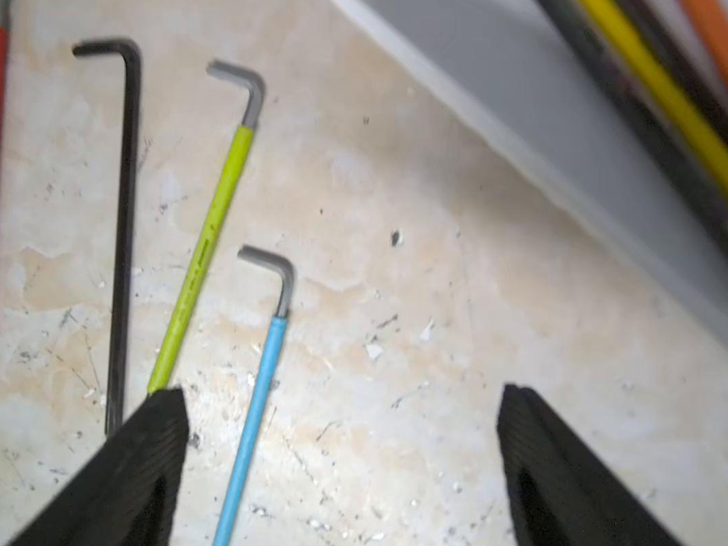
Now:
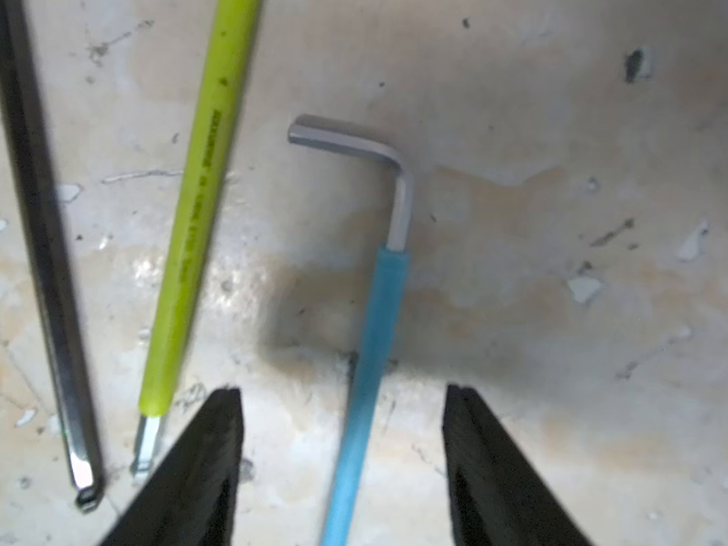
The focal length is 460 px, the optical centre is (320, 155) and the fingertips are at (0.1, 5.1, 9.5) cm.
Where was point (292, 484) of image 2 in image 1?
[217, 454]
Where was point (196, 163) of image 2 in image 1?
[194, 262]
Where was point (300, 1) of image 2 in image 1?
[250, 194]
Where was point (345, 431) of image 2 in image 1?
[247, 421]
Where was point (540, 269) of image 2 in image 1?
[352, 337]
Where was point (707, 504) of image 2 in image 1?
[444, 498]
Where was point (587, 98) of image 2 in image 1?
[374, 251]
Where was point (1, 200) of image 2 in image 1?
[105, 272]
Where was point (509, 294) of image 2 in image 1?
[337, 349]
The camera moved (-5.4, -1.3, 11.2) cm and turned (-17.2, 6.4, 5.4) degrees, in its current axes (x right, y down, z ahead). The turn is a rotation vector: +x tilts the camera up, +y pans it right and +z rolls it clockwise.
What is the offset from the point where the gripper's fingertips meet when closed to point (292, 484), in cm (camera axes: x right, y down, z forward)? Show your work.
Same point in image 1: (217, 454)
Lens distortion: small
With the camera's turn undone = (217, 454) rotated by (17.2, -6.4, -5.4) degrees = (199, 300)
Disparity in y = 300 - 484 = -184 px
Pixels from centre = 300 - 155 = 145 px
Depth = (focal length * move down - pixels from centre * move ahead) / disparity = (460 * (-1.3) - 145 * 11.2) / (-184) = (-598 - 1624) / (-184) = -2222 / (-184) = 12.1 cm
Right of the camera: about -0.8 cm
Down from the camera: about 8.1 cm
Offset = (right, down, depth) - fingertips = (-0.8, 8.1, 12.1) - (0.1, 5.1, 9.5) = (-0.9, 3.0, 2.6) cm
Between the fingers? no
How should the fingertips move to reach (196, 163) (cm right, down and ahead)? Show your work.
Same point in image 1: (194, 262)
Lens distortion: small
With the camera's turn undone = (194, 262) rotated by (17.2, -6.4, -5.4) degrees = (145, 137)
Disparity in x = 145 - 196 = -51 px
Pixels from centre = 145 - 320 = -175 px
Depth = (focal length * move right - pixels from centre * move ahead) / disparity = (460 * (-5.4) - (-175) * 11.2) / (-51) = (-2484 - (-1960)) / (-51) = -524 / (-51) = 10.3 cm
Right of the camera = (x - centre x) * depth / focal length = (196 - 320) * 10.3 / 460 = -2.8 cm
Down from the camera = (y - centre y) * depth / focal length = (163 - 155) * 10.3 / 460 = 0.2 cm
Offset = (right, down, depth) - fingertips = (-2.8, 0.2, 10.3) - (0.1, 5.1, 9.5) = (-2.9, -4.9, 0.8) cm
Between the fingers? no
